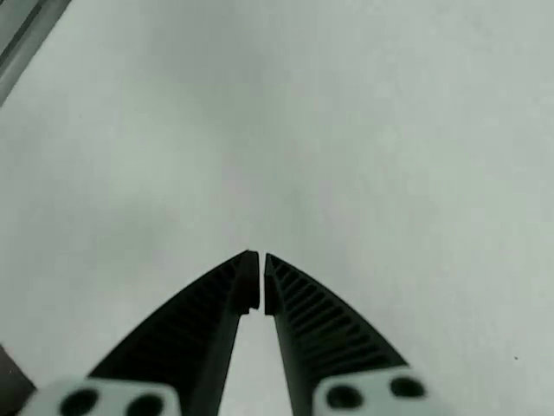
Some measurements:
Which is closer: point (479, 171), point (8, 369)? point (479, 171)
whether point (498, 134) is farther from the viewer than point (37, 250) No
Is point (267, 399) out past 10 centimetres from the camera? Yes
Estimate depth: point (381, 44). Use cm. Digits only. 18.8
